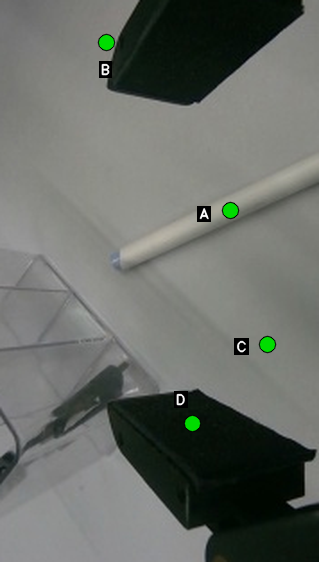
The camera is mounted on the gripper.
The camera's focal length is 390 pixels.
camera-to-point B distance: 25 cm
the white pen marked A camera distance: 19 cm
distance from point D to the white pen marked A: 13 cm
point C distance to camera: 19 cm
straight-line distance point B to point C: 21 cm
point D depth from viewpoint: 8 cm
